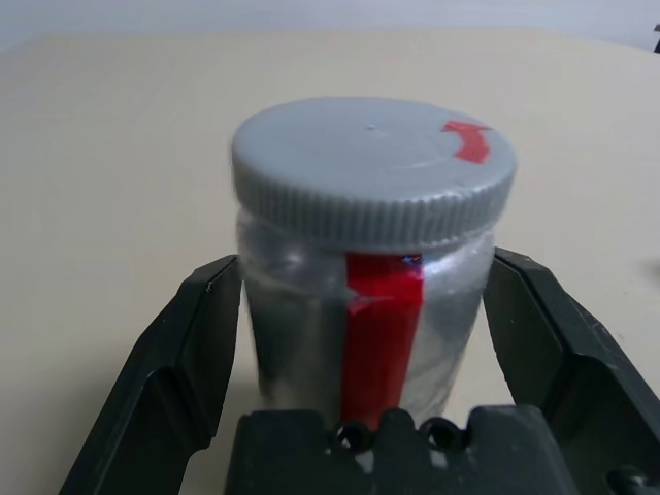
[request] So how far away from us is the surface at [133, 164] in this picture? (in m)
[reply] 0.299 meters
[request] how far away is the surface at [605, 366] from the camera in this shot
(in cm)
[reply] 7.1 centimeters
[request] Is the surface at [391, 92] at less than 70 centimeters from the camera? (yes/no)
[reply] Yes
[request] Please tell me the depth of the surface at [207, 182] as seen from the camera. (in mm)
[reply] 285 millimeters
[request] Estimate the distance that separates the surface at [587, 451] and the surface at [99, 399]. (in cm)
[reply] 15.1 centimeters
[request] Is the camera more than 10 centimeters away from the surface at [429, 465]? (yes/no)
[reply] No
